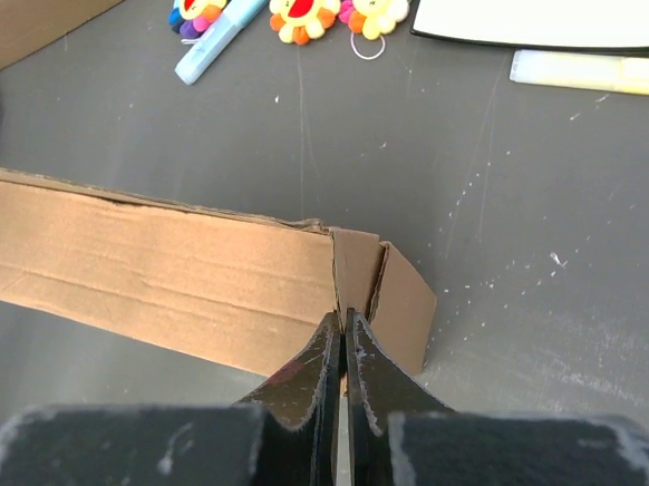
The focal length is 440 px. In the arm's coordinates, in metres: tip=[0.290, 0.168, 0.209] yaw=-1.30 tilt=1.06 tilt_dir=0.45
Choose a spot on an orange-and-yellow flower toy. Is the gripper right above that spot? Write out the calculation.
Orange-and-yellow flower toy: at (303, 13)
Spot straight below the gripper: (401, 325)
Error right in the image: about -0.095 m
Error up in the image: about 0.267 m
Image right, in the arm's axes = (cos(yaw), sin(yaw)) = (cos(-1.30), sin(-1.30)) = (0.267, -0.964)
Image up, in the arm's axes = (-sin(yaw), cos(yaw)) = (0.964, 0.267)
Move = error right * image right + error up * image up = -0.095 * (0.267, -0.964) + 0.267 * (0.964, 0.267) = (0.232, 0.163) m
New position = tip + move = (0.290, 0.168) + (0.232, 0.163) = (0.522, 0.331) m
Distance to move = sqrt(0.232^2 + 0.163^2) = 0.284 m
Lined up (within 0.02 m)? 0.284 >= 0.02, so no
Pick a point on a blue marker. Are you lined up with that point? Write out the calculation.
Blue marker: at (229, 30)
Spot straight below the gripper: (401, 325)
Error right in the image: about -0.173 m
Error up in the image: about 0.271 m
Image right, in the arm's axes = (cos(yaw), sin(yaw)) = (cos(-1.30), sin(-1.30)) = (0.267, -0.964)
Image up, in the arm's axes = (-sin(yaw), cos(yaw)) = (0.964, 0.267)
Move = error right * image right + error up * image up = -0.173 * (0.267, -0.964) + 0.271 * (0.964, 0.267) = (0.215, 0.239) m
New position = tip + move = (0.290, 0.168) + (0.215, 0.239) = (0.505, 0.407) m
Distance to move = sqrt(0.215^2 + 0.239^2) = 0.321 m
Lined up (within 0.02 m)? 0.321 >= 0.02, so no
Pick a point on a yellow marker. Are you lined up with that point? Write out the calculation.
Yellow marker: at (569, 69)
Spot straight below the gripper: (401, 325)
Error right in the image: about 0.110 m
Error up in the image: about 0.182 m
Image right, in the arm's axes = (cos(yaw), sin(yaw)) = (cos(-1.30), sin(-1.30)) = (0.267, -0.964)
Image up, in the arm's axes = (-sin(yaw), cos(yaw)) = (0.964, 0.267)
Move = error right * image right + error up * image up = 0.110 * (0.267, -0.964) + 0.182 * (0.964, 0.267) = (0.205, -0.057) m
New position = tip + move = (0.290, 0.168) + (0.205, -0.057) = (0.495, 0.111) m
Distance to move = sqrt(0.205^2 + (-0.057)^2) = 0.213 m
Lined up (within 0.02 m)? 0.213 >= 0.02, so no
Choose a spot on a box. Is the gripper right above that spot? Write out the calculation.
Box: at (231, 289)
Spot straight below the gripper: (401, 325)
Error right in the image: about -0.053 m
Error up in the image: about 0.013 m
Image right, in the arm's axes = (cos(yaw), sin(yaw)) = (cos(-1.30), sin(-1.30)) = (0.267, -0.964)
Image up, in the arm's axes = (-sin(yaw), cos(yaw)) = (0.964, 0.267)
Move = error right * image right + error up * image up = -0.053 * (0.267, -0.964) + 0.013 * (0.964, 0.267) = (-0.002, 0.055) m
New position = tip + move = (0.290, 0.168) + (-0.002, 0.055) = (0.288, 0.223) m
Distance to move = sqrt((-0.002)^2 + 0.055^2) = 0.055 m
Lined up (within 0.02 m)? 0.055 >= 0.02, so no
